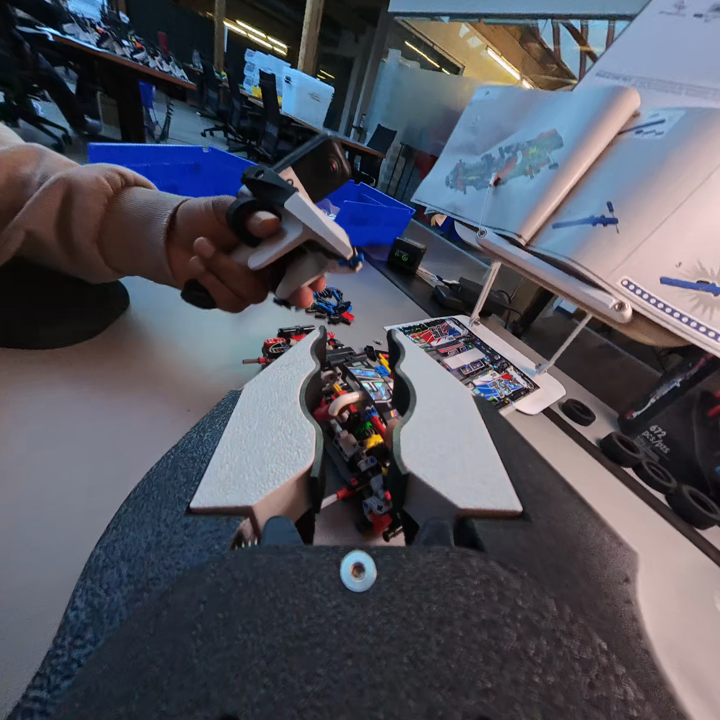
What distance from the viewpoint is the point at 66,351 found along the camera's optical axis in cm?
26.1

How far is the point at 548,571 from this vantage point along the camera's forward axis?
53mm

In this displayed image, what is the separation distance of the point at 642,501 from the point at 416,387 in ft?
1.408

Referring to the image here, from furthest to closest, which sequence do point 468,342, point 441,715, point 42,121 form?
point 42,121, point 468,342, point 441,715

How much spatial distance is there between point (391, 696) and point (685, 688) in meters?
0.339

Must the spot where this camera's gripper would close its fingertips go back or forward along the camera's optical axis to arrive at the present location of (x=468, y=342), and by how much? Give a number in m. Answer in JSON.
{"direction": "forward", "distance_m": 0.348}

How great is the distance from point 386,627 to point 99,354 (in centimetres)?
32.8

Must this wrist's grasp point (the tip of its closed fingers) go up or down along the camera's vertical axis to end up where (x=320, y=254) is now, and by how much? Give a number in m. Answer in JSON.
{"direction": "up", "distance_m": 0.063}

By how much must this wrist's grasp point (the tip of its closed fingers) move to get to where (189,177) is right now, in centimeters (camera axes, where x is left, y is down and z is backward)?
(31.7, -32.5, -41.1)

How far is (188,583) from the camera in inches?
1.89

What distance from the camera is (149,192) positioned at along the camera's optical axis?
0.824 feet

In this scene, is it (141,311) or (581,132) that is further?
(581,132)

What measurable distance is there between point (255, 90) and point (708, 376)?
5.723 meters

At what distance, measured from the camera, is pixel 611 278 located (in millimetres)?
334

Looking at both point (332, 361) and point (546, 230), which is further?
point (546, 230)

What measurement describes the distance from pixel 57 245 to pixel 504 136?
1.802 ft

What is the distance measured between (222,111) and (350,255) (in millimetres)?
5843

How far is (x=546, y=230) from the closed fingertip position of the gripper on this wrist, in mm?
360

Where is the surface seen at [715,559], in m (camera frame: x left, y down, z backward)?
(-0.369, 0.207, -0.314)

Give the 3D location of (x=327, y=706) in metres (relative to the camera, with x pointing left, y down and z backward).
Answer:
(0.004, 0.043, -0.037)

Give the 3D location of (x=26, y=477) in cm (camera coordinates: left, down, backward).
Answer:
(20.4, 7.2, -18.5)

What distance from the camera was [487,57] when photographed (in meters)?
4.097

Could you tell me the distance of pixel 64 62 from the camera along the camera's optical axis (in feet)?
8.471

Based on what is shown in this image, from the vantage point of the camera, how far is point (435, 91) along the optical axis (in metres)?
4.471

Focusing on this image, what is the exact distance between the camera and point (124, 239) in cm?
24.5

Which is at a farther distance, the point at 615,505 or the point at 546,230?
the point at 546,230

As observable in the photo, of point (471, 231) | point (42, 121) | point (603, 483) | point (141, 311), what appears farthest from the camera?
point (42, 121)
